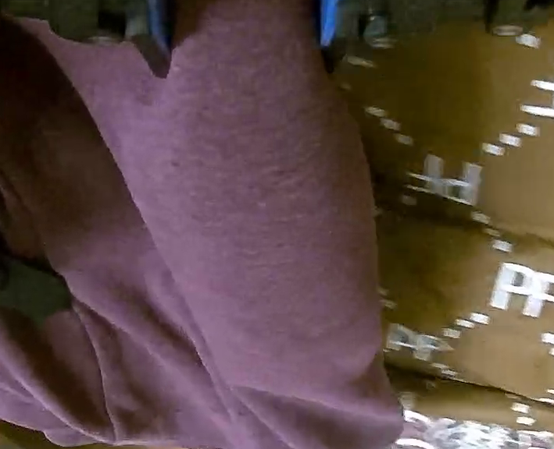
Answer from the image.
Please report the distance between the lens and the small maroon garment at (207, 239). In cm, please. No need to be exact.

14 cm

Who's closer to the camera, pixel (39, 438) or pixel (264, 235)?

Pixel (264, 235)

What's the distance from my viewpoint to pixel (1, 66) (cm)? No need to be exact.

16 cm

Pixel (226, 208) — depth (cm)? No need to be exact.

14 cm

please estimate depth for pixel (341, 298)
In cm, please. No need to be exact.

15 cm

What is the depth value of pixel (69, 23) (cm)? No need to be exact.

9 cm

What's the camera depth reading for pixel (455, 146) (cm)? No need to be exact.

23 cm

